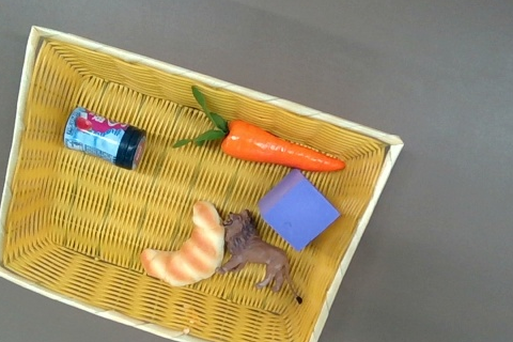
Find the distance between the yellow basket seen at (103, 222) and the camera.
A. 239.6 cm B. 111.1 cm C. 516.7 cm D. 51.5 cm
D.
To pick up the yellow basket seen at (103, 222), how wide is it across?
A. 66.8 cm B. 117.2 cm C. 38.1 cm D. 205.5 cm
C.
